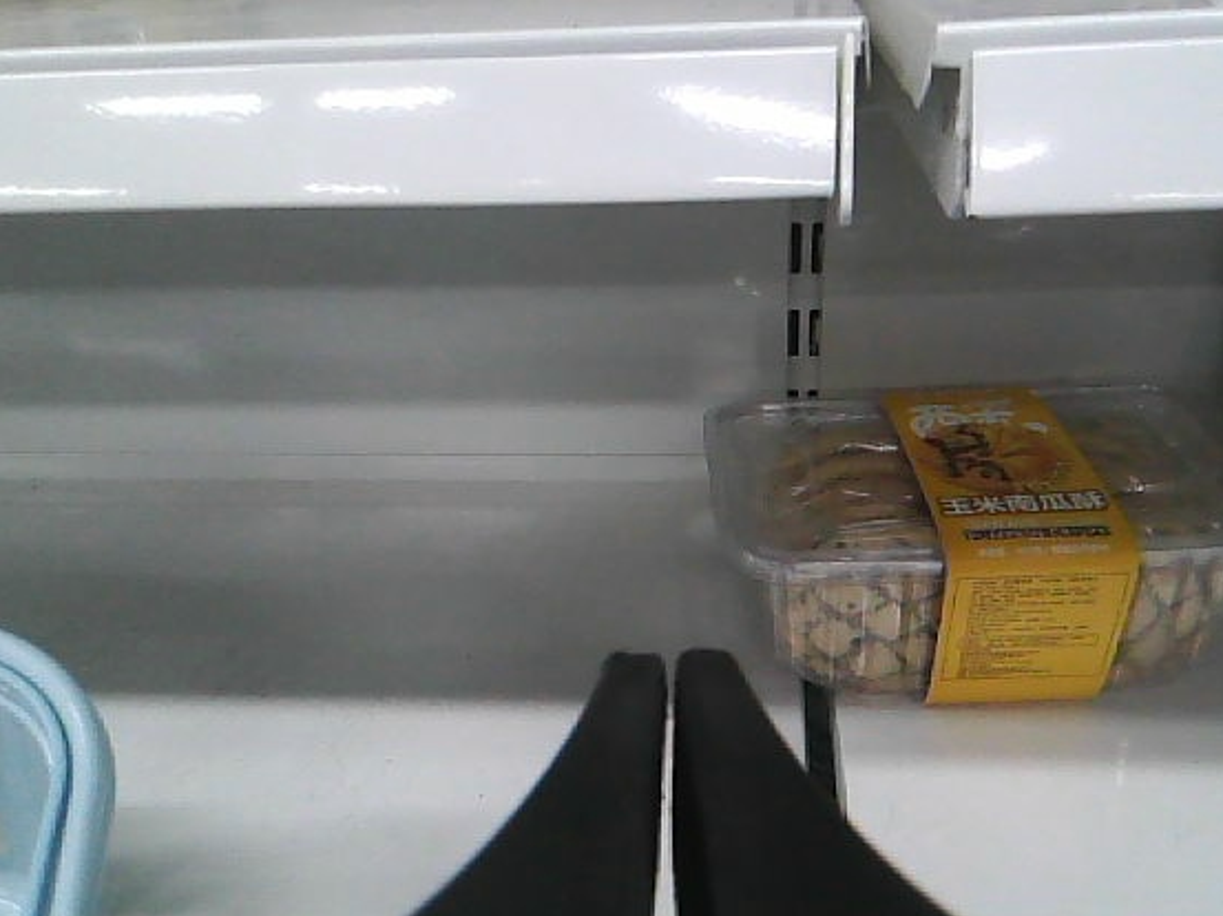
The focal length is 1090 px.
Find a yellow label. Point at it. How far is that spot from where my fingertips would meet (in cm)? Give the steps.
Where the fingertips would meet: pixel (664, 729), depth ≈ 12.0 cm
Yellow label: pixel (1038, 543), depth ≈ 40.6 cm
Ahead = object depth - fingertip depth = 40.6 - 12.0 = 28.6 cm
Right of the fingertips ≈ 13.9 cm
Down from the fingertips ≈ 0.2 cm
Straight-line distance = sqrt(ahead^2 + right^2 + down^2) = sqrt(28.6^2 + 13.9^2 + 0.2^2) = 31.8 cm
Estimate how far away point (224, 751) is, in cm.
46.5
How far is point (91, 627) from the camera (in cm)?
55.3
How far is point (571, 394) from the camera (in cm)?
63.2
